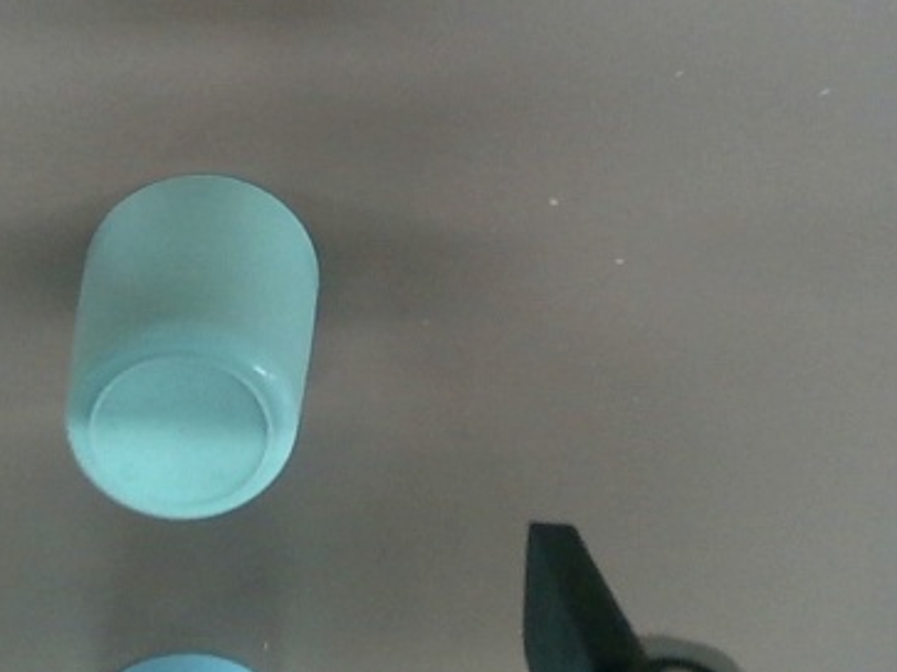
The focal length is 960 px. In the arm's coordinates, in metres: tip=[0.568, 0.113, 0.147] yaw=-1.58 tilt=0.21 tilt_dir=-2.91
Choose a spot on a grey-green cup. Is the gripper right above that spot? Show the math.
Grey-green cup: pixel (189, 357)
Spot straight below the gripper: (254, 361)
Error right in the picture ≈ -0.016 m
Error up in the picture ≈ 0.002 m
Picture right, in the arm's axes = (cos(yaw), sin(yaw)) = (cos(-1.58), sin(-1.58)) = (-0.009, -1.000)
Picture up, in the arm's axes = (-sin(yaw), cos(yaw)) = (1.000, -0.009)
Move = error right × picture right + error up × picture up = -0.016 × (-0.009, -1.000) + 0.002 × (1.000, -0.009) = (0.002, 0.016) m
Goal = tip + move = (0.568, 0.113) + (0.002, 0.016) = (0.570, 0.129) m
Length of the move = √(0.002² + 0.016²) = 0.016 m
Lined up (within 0.02 m)? 0.016 < 0.02, so yes
